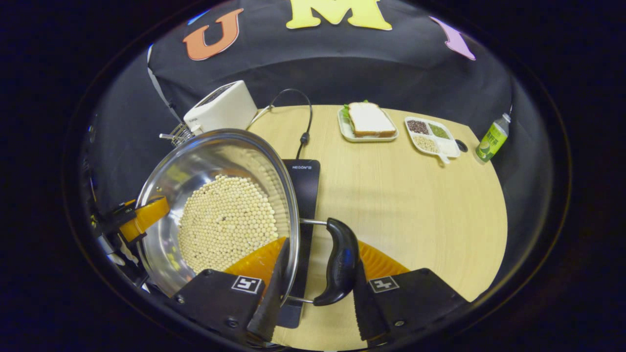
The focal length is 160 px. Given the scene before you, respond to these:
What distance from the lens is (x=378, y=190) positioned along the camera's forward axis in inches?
11.48

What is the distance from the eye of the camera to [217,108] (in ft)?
0.988

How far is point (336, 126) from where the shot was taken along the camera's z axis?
41.4 centimetres

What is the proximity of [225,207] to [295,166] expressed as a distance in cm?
14.2

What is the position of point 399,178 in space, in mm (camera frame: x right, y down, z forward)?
(181, -4, 299)

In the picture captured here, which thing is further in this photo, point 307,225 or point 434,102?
point 434,102

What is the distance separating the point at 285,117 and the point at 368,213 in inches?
16.21

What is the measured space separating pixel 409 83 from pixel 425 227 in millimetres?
562

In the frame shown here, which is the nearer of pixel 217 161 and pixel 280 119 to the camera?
pixel 217 161

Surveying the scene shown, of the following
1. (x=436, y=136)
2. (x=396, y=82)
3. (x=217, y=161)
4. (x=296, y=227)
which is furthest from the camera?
(x=396, y=82)

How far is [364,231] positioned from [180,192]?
340 mm

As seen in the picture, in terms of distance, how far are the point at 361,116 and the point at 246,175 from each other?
322 millimetres

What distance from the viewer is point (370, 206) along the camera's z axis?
276mm

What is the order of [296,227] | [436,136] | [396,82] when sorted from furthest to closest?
[396,82], [436,136], [296,227]

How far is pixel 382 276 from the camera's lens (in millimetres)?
72

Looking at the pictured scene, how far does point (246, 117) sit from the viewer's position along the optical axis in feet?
1.442

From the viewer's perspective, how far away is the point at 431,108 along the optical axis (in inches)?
18.32

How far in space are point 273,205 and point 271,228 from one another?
0.111 feet

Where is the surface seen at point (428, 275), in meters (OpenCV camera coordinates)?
(0.068, 0.064, 0.057)

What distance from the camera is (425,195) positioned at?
26.6 centimetres

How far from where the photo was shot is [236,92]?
36.1 cm

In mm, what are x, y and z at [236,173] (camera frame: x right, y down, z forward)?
(-120, -12, 222)

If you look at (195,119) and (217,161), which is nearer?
(217,161)
